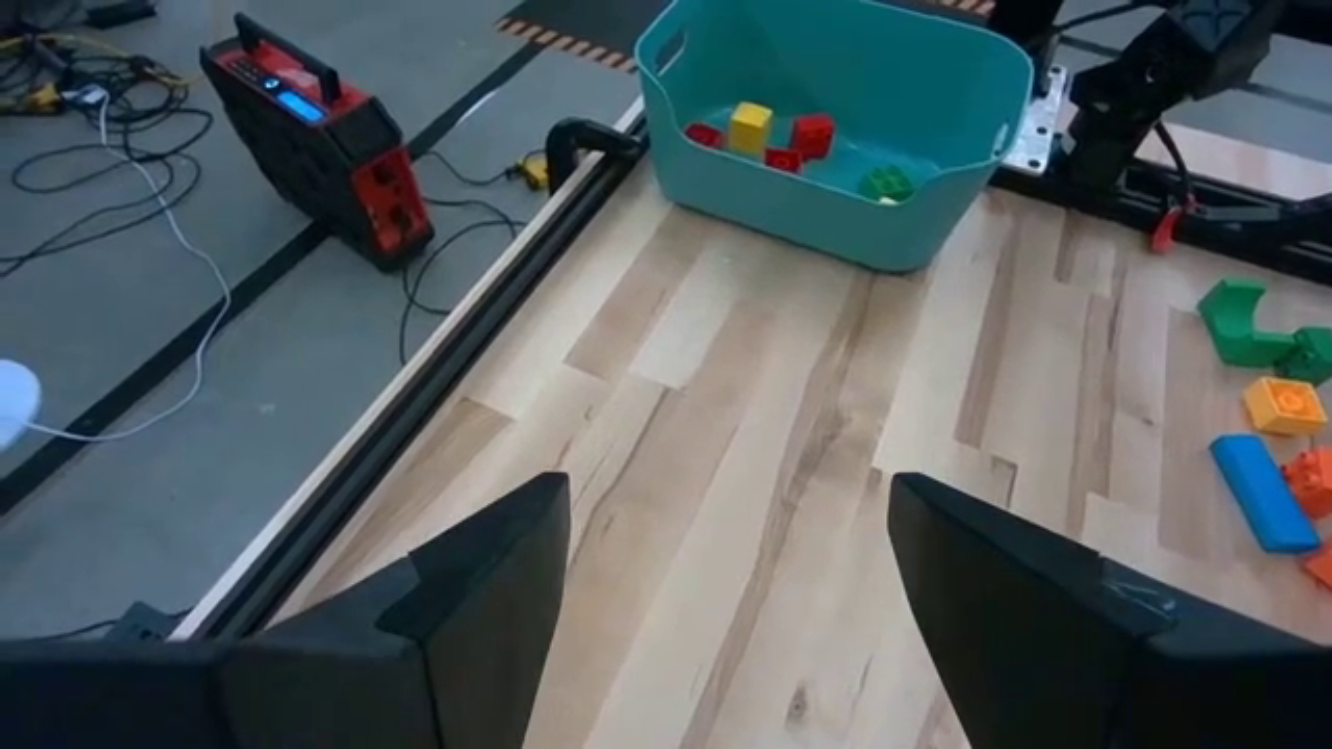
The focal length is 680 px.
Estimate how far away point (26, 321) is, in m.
1.535
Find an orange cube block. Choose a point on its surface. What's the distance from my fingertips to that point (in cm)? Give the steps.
Where the fingertips would meet: pixel (734, 499), depth ≈ 11.0 cm
Orange cube block: pixel (1283, 404), depth ≈ 44.7 cm
Ahead = object depth − fingertip depth = 44.7 − 11.0 = 33.7 cm
Right of the fingertips ≈ 40.0 cm
Down from the fingertips ≈ -0.3 cm
Straight-line distance = √(ahead² + right² + down²) = √(33.7² + 40.0² + (-0.3)²) = 52.3 cm
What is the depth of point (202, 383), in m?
1.454
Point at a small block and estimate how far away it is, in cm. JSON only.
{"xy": [1278, 523], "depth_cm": 40.4}
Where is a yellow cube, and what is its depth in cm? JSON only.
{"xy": [752, 117], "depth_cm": 59.2}
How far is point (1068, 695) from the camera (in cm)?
6.5
